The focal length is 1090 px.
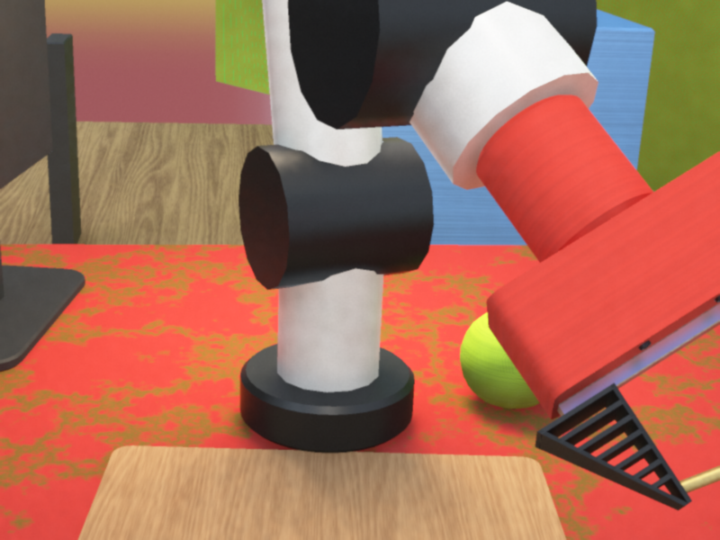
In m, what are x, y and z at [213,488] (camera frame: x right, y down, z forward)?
(-0.092, 0.138, 0.691)

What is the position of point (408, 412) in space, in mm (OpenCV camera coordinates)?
(34, 100, 767)

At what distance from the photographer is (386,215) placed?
0.709 metres

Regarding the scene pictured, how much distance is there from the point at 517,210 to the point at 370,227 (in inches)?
10.71

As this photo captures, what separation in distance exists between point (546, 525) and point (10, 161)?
63.2 centimetres

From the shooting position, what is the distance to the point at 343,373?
74.6cm

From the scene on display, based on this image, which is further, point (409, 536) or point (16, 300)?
point (16, 300)

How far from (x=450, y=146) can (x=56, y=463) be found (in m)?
0.401

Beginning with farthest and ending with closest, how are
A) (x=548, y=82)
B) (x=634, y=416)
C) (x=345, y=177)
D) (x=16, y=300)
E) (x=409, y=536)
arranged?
1. (x=16, y=300)
2. (x=345, y=177)
3. (x=409, y=536)
4. (x=548, y=82)
5. (x=634, y=416)

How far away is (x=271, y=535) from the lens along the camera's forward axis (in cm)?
64.3

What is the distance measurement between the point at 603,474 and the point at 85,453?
1.378 ft

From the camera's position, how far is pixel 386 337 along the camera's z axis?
37.02 inches

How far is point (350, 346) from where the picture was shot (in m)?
0.740

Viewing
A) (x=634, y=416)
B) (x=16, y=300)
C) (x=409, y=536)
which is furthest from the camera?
(x=16, y=300)

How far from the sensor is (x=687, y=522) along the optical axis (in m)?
0.682

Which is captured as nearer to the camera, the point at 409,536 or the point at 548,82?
the point at 548,82

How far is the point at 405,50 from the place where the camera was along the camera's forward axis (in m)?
0.431

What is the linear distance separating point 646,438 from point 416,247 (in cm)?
34.3

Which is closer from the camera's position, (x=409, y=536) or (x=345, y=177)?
(x=409, y=536)

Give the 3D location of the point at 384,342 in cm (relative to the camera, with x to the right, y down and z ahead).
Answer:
(2.1, 6.2, 92.9)

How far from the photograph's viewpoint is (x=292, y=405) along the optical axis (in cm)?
73.0

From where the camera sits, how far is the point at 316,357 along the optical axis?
74.1cm

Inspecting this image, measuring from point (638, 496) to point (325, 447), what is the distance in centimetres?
20.7
